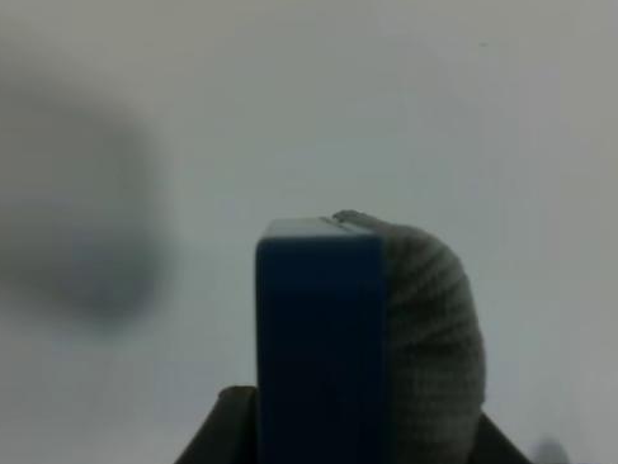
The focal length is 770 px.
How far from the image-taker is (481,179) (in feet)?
0.999

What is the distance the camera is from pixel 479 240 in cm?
30.2

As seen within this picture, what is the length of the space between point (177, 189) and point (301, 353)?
0.488ft

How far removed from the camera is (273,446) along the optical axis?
0.082m

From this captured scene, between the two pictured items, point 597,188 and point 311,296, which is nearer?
point 311,296

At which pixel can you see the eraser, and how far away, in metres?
(367,361), 0.081 metres

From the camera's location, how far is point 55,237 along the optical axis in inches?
7.90

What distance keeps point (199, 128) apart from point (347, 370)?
158 millimetres

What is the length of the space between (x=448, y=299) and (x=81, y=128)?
14.6 cm

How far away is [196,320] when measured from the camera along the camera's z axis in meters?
0.225

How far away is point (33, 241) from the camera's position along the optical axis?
0.197m

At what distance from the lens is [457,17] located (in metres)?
0.298

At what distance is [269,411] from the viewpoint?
82mm

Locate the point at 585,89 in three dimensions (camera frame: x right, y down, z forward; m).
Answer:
(0.124, -0.064, 0.350)

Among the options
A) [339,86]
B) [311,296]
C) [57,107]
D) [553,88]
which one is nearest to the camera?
[311,296]

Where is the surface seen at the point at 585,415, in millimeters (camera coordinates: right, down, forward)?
(124, 82, 344)

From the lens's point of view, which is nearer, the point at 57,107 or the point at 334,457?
the point at 334,457
